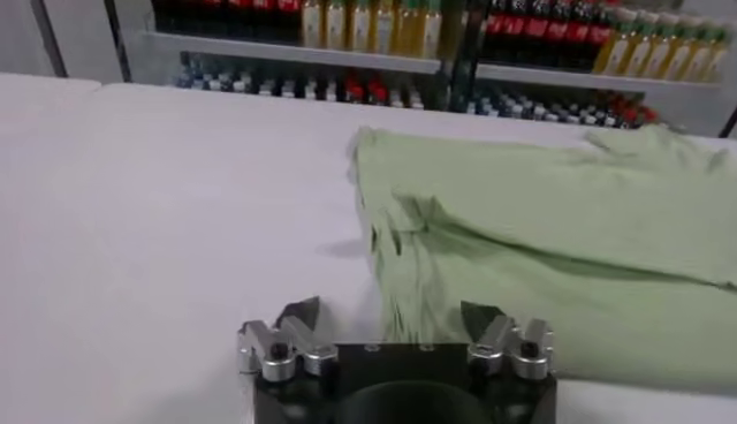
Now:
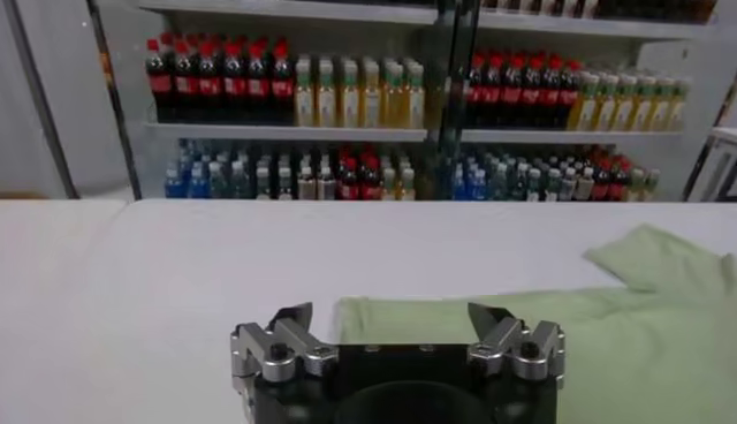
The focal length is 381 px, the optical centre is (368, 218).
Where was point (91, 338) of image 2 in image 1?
[38, 193]
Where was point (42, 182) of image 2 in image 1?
hidden
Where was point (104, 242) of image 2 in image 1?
[70, 116]
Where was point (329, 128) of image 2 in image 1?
[337, 51]
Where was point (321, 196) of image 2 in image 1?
hidden
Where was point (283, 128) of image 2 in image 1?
[288, 47]
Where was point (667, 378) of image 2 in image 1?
[657, 283]
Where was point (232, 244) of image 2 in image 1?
[206, 129]
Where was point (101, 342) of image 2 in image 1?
[49, 198]
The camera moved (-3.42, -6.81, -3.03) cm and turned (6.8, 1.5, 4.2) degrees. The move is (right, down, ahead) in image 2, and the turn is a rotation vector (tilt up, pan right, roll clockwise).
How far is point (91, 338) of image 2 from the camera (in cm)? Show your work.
Match in image 1: (38, 193)
Lens distortion: small
Without the rotation = (38, 193) rotated by (-6.8, -1.5, -4.2) degrees = (20, 263)
Shift in y = 263 - 338 = -75 px
Pixels from centre = 263 - 218 = 45 px
Depth = (focal length · move down - pixels from centre · move ahead) / shift = (381 · (-6.81) - 45 · (-3.03)) / (-75) = (-2594.61 - (-136.35)) / (-75) = -2458.26 / (-75) = 32.8 cm
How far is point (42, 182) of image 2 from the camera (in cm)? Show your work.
Match in image 1: hidden, so can't triangulate
Depth ≈ 180.1 cm
